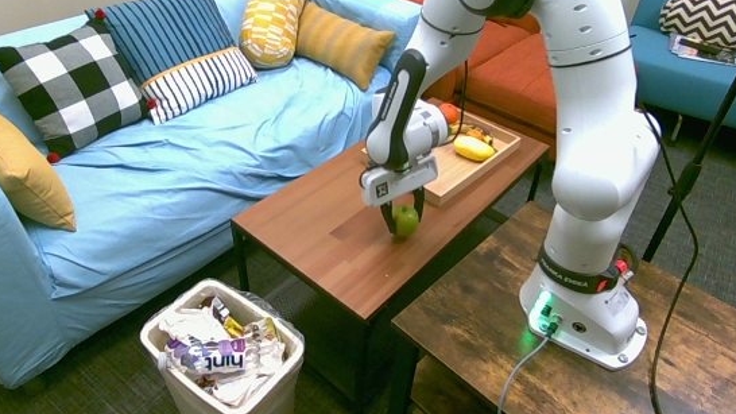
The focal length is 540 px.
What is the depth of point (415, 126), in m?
1.044
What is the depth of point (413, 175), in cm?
122.7
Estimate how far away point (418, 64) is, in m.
0.928
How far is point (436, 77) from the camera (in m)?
0.944
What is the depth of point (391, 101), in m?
0.991
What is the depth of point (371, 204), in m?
1.189
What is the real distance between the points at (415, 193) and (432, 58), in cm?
42.4
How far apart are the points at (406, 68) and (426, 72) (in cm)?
3.9
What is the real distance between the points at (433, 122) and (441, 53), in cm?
18.2
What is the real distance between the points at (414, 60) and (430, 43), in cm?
3.8
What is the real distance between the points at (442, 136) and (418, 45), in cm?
22.7
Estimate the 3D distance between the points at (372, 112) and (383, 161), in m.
0.151
